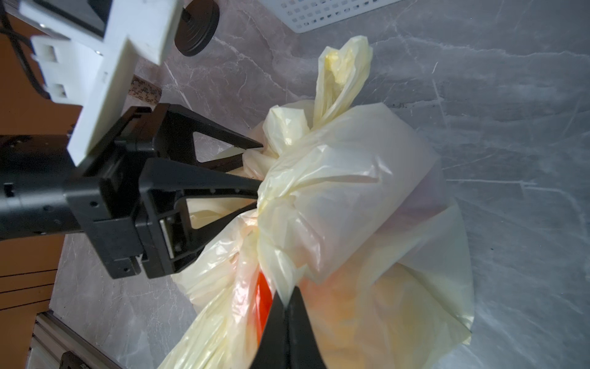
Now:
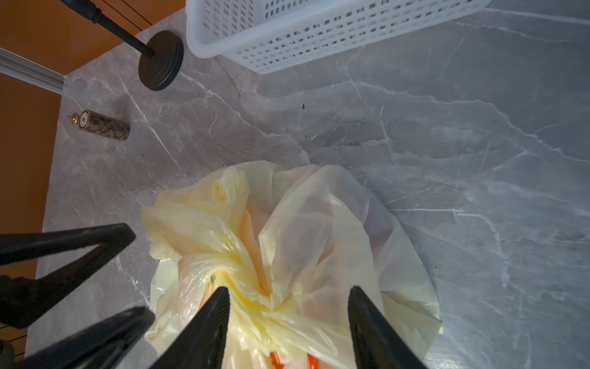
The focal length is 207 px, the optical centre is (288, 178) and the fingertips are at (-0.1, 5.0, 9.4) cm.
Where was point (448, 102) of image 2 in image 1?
[523, 56]
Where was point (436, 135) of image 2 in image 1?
[504, 95]
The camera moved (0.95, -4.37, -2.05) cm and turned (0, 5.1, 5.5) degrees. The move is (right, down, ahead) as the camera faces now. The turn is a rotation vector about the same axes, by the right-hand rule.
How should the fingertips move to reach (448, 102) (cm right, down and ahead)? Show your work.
Same point in image 1: (523, 56)
Lens distortion: small
Without the rotation = (523, 56) rotated by (0, -5.1, -5.5) degrees = (473, 47)
Disparity in y = 47 - 102 = -55 px
Pixels from centre = 47 - 178 = -131 px
Depth = (focal length * move down - pixels from centre * move ahead) / disparity = (207 * (-4.37) - (-131) * (-2.05)) / (-55) = (-904.59 - 268.55) / (-55) = -1173.14 / (-55) = 21.3 cm
Right of the camera ~ 16.6 cm
Down from the camera ~ -7.3 cm
Offset = (right, down, depth) - fingertips = (16.6, -7.3, 21.3) - (-0.1, 5.0, 9.4) = (16.7, -12.3, 11.9) cm
Is that point where the fingertips would close? no
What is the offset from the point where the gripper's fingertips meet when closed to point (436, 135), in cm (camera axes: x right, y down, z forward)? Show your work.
Same point in image 1: (504, 95)
Lens distortion: small
Without the rotation = (504, 95) rotated by (0, -5.1, -5.5) degrees = (461, 84)
Disparity in y = 84 - 135 = -51 px
Pixels from centre = 84 - 178 = -94 px
Depth = (focal length * move down - pixels from centre * move ahead) / disparity = (207 * (-4.37) - (-94) * (-2.05)) / (-51) = (-904.59 - 192.7) / (-51) = -1097.29 / (-51) = 21.5 cm
Right of the camera ~ 15.4 cm
Down from the camera ~ -4.2 cm
Offset = (right, down, depth) - fingertips = (15.4, -4.2, 21.5) - (-0.1, 5.0, 9.4) = (15.5, -9.2, 12.1) cm
Is that point where the fingertips would close? no
